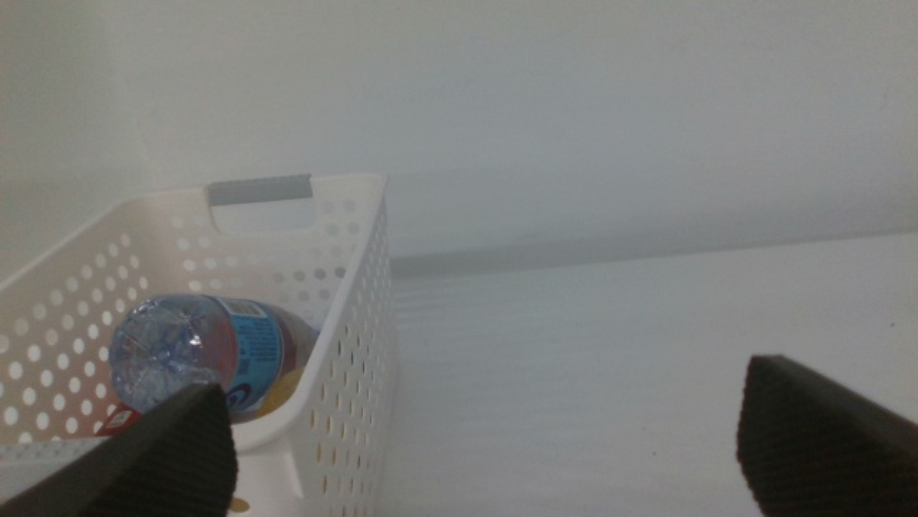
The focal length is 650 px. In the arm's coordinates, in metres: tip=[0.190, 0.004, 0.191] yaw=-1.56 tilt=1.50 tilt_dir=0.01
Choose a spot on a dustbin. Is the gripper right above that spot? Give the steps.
Dustbin: pixel (352, 331)
Where the gripper would land: below the picture
Offset right in the picture ≈ -0.060 m
Offset up in the picture ≈ 0.166 m
Picture right, in the arm's axes = (cos(yaw), sin(yaw)) = (cos(-1.56), sin(-1.56)) = (0.011, -1.000)
Picture up, in the arm's axes = (-sin(yaw), cos(yaw)) = (1.000, 0.011)
Move = offset right × picture right + offset up × picture up = -0.060 × (0.011, -1.000) + 0.166 × (1.000, 0.011) = (0.165, 0.062) m
Target = tip + move = (0.190, 0.004) + (0.165, 0.062) = (0.355, 0.066) m
Length of the move = √(0.165² + 0.062²) = 0.176 m
Lined up (within 0.02 m)? 0.176 ≥ 0.02, so no
